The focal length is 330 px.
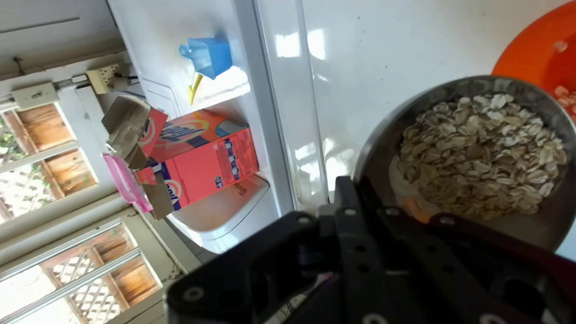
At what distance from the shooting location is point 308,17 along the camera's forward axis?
1.288ft

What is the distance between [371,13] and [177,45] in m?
0.561

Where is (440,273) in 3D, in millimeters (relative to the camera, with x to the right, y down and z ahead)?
(39, 29, 87)

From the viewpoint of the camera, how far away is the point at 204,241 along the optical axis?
696mm

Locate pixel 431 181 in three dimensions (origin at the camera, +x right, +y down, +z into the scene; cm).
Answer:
(8.5, 1.1, 19.9)

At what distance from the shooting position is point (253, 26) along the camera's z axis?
20.79 inches

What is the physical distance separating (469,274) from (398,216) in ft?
0.131

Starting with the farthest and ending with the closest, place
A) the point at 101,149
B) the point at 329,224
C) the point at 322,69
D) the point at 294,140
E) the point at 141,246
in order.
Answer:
the point at 101,149, the point at 141,246, the point at 294,140, the point at 322,69, the point at 329,224

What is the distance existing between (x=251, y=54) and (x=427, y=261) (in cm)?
50.6

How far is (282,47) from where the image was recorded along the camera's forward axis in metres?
0.455

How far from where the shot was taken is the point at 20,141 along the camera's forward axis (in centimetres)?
212.8

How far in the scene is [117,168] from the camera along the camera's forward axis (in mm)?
626

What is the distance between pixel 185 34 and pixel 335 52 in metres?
0.443

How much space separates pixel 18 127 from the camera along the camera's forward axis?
211.8 cm

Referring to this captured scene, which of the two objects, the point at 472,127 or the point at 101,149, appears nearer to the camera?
the point at 472,127

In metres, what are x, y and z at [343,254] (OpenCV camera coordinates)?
(0.015, 0.026, 0.094)

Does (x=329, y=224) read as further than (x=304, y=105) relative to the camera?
No

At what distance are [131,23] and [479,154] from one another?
1.035m

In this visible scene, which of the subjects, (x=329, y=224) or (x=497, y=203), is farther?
(x=497, y=203)

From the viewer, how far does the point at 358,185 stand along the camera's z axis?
0.156m

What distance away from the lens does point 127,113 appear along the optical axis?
642 millimetres

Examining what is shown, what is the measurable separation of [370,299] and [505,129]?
0.145m

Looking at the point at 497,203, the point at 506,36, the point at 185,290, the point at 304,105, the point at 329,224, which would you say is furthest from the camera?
the point at 304,105
